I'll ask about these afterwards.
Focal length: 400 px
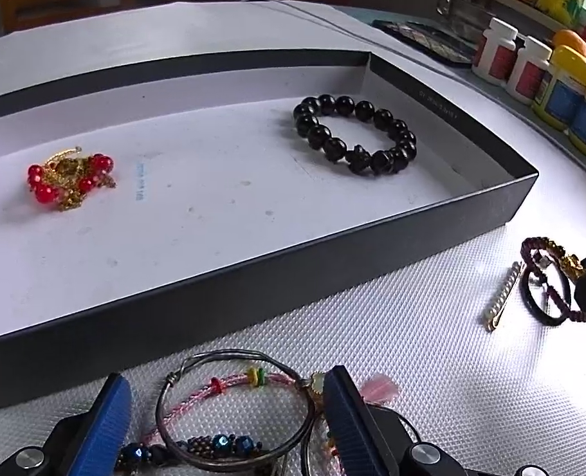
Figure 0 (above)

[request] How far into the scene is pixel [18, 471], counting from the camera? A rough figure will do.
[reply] 0.05 m
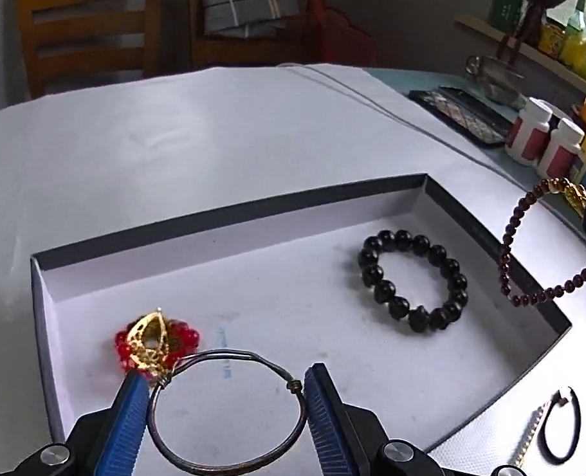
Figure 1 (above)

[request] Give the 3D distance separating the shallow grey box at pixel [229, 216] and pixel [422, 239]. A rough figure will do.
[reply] 0.15 m
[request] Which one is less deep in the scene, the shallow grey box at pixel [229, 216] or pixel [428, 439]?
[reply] Pixel [428, 439]
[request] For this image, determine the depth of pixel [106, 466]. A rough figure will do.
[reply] 0.07 m
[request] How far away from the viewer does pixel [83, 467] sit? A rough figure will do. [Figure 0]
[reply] 0.07 m
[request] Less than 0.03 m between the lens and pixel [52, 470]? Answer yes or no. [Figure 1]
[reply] No
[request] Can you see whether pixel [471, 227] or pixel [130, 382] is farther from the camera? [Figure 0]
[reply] Pixel [471, 227]
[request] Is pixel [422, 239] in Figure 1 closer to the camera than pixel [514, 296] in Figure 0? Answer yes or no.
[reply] No
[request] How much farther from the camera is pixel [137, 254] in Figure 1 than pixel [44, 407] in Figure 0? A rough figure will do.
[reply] 0.11 m
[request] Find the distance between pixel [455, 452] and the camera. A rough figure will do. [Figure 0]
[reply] 0.12 m
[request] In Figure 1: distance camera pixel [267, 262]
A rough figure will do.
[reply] 0.26 m
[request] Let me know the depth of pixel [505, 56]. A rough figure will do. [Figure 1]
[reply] 0.85 m
